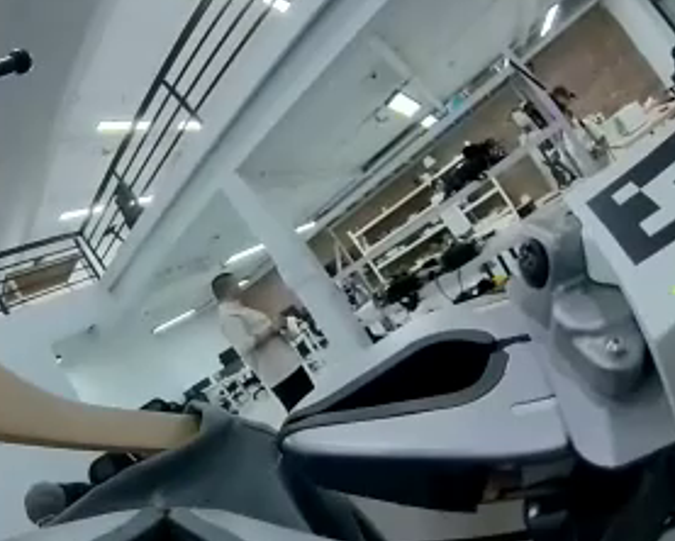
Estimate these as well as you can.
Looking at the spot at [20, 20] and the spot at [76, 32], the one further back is the spot at [76, 32].
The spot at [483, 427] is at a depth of 10 cm.
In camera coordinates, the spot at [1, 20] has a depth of 243 cm.
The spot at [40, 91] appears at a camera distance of 328 cm.
